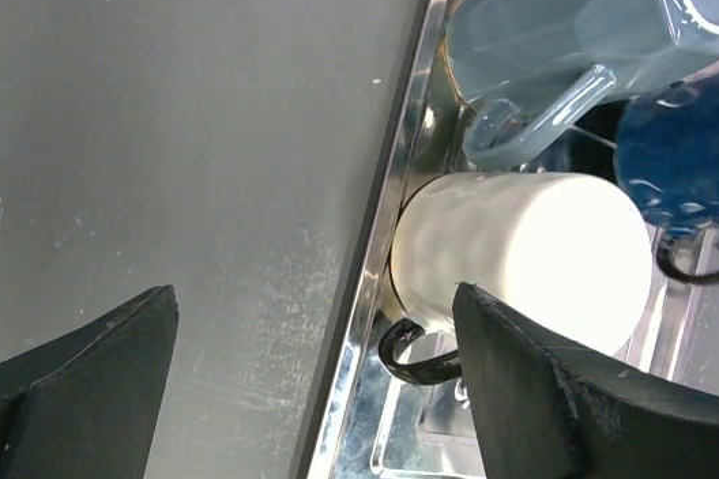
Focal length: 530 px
(1) does the tool need to go right to center on the dark blue mug at (676, 158)
Solution: yes
(2) What's the spacing between the jaw tips and the grey-blue mug at (618, 8)? (in centimeters)
Solution: 16.3
(3) By how much should the gripper move forward to bring its tips level with the dark blue mug at (676, 158)? (in centimeters)
Solution: 11.7
